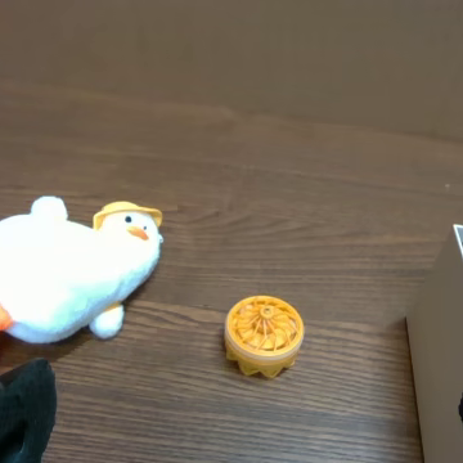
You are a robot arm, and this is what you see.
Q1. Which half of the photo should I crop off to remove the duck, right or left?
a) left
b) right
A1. a) left

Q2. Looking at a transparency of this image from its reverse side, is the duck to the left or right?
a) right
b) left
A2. a) right

